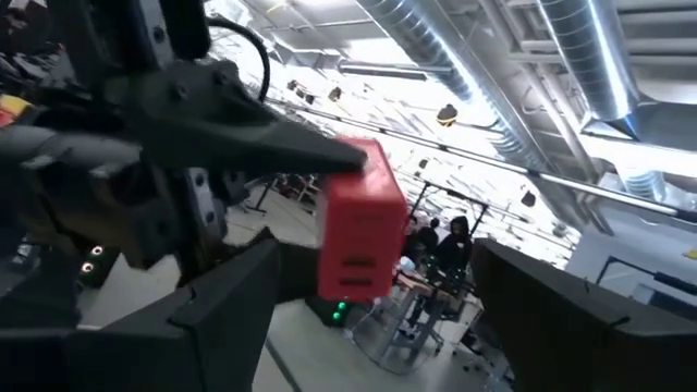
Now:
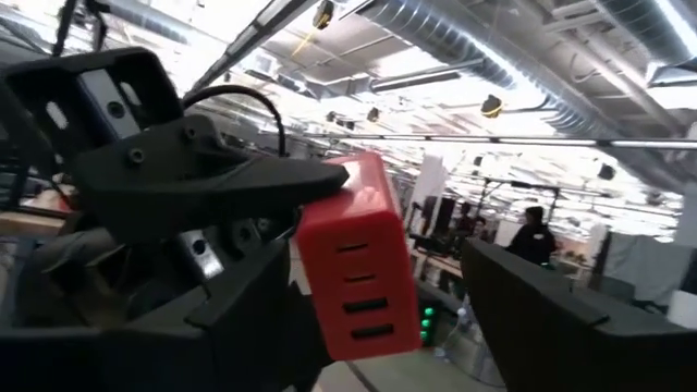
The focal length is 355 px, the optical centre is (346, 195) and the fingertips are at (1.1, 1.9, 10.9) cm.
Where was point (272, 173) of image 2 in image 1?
[302, 140]
